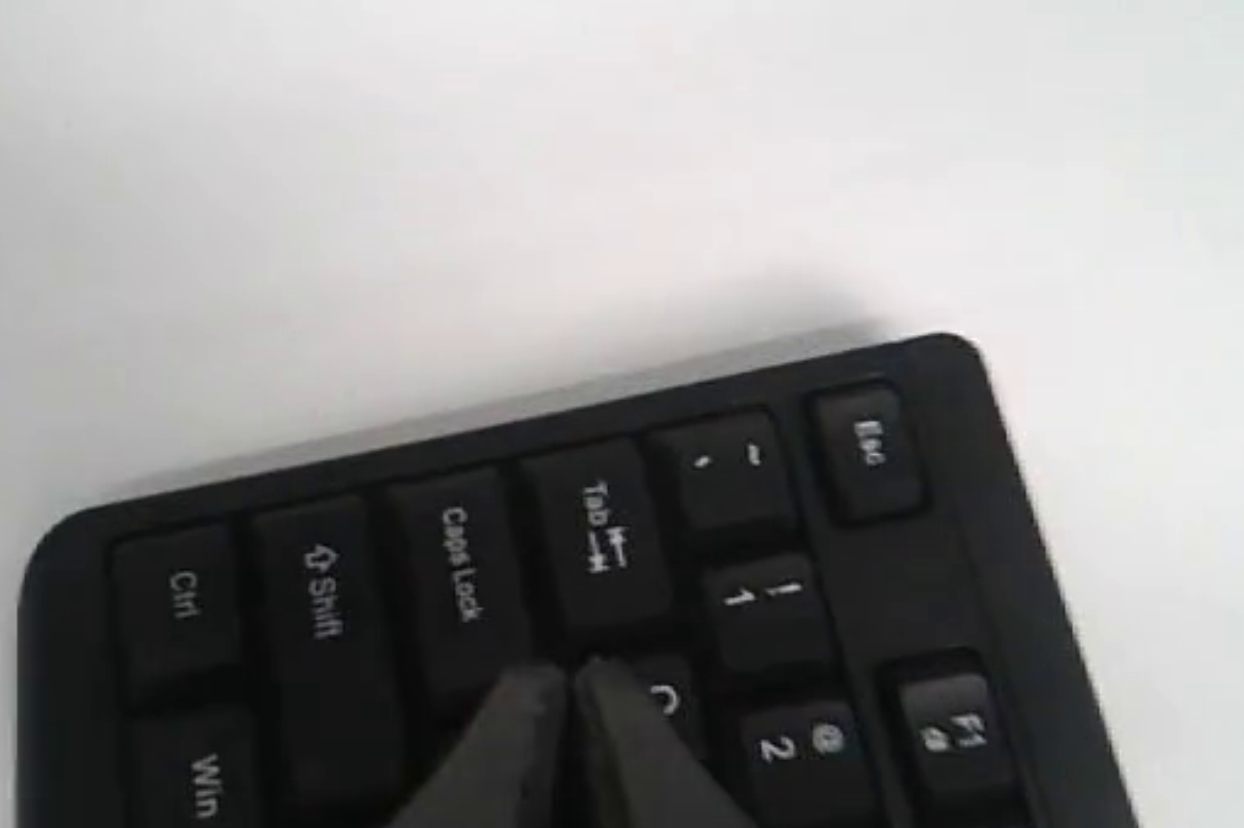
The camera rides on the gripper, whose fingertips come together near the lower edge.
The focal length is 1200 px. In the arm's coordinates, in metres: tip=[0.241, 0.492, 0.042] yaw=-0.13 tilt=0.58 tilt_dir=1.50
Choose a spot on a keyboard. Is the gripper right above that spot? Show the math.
Keyboard: at (797, 542)
Spot straight below the gripper: (570, 793)
Offset right in the image ~ 0.029 m
Offset up in the image ~ 0.033 m
Image right, in the arm's axes = (cos(yaw), sin(yaw)) = (cos(-0.13), sin(-0.13)) = (0.992, -0.130)
Image up, in the arm's axes = (-sin(yaw), cos(yaw)) = (0.130, 0.992)
Move = offset right * image right + offset up * image up = 0.029 * (0.992, -0.130) + 0.033 * (0.130, 0.992) = (0.033, 0.029) m
New position = tip + move = (0.241, 0.492) + (0.033, 0.029) = (0.274, 0.521) m
Length of the move = sqrt(0.033**2 + 0.029**2) = 0.044 m
Lined up (within 0.02 m)? 0.044 >= 0.02, so no
